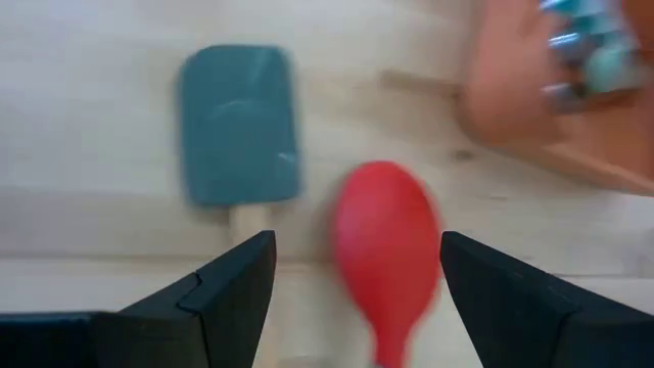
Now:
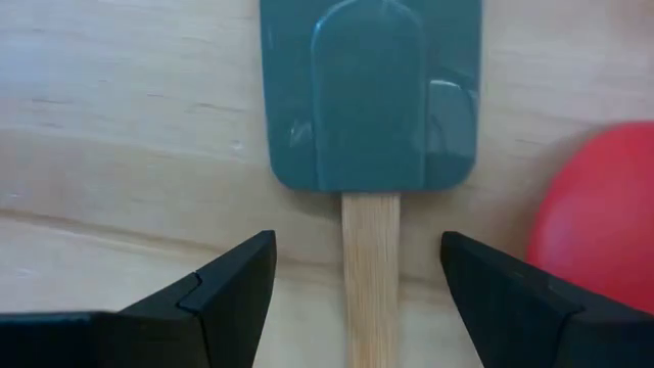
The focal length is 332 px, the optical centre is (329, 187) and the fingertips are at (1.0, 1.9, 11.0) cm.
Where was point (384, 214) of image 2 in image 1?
[259, 217]
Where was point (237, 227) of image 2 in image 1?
[158, 239]
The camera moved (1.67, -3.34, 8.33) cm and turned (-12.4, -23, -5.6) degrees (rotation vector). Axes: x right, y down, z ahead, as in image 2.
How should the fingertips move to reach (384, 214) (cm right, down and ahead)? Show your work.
In image 1: (259, 217)
Lens distortion: small
Without the rotation = (259, 217) rotated by (12.4, 23, 5.6) degrees = (395, 144)
Disparity in y = 144 - 214 = -70 px
Pixels from centre = 144 - 187 = -43 px
Depth = (focal length · move down - pixels from centre · move ahead) / disparity = (332 · (-3.34) - (-43) · 8.33) / (-70) = (-1108.88 - (-358.19)) / (-70) = -750.69 / (-70) = 10.7 cm
Right of the camera = (x - centre x) · depth / focal length = (384 - 329) · 10.7 / 332 = 1.8 cm
Down from the camera = (y - centre y) · depth / focal length = (214 - 187) · 10.7 / 332 = 0.9 cm
Offset = (right, down, depth) - fingertips = (1.8, 0.9, 10.7) - (1.0, 1.9, 11.0) = (0.8, -1.0, -0.3) cm
Is that point where the fingertips would close? maybe
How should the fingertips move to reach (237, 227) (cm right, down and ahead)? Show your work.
In image 1: (158, 239)
Lens distortion: small
Without the rotation = (158, 239) rotated by (12.4, 23, 5.6) degrees = (305, 155)
Disparity in y = 155 - 227 = -72 px
Pixels from centre = 155 - 187 = -32 px
Depth = (focal length · move down - pixels from centre · move ahead) / disparity = (332 · (-3.34) - (-32) · 8.33) / (-72) = (-1108.88 - (-266.56)) / (-72) = -842.32 / (-72) = 11.7 cm
Right of the camera = (x - centre x) · depth / focal length = (237 - 329) · 11.7 / 332 = -3.2 cm
Down from the camera = (y - centre y) · depth / focal length = (227 - 187) · 11.7 / 332 = 1.4 cm
Offset = (right, down, depth) - fingertips = (-3.2, 1.4, 11.7) - (1.0, 1.9, 11.0) = (-4.2, -0.5, 0.7) cm
Is that point where the fingertips would close? maybe
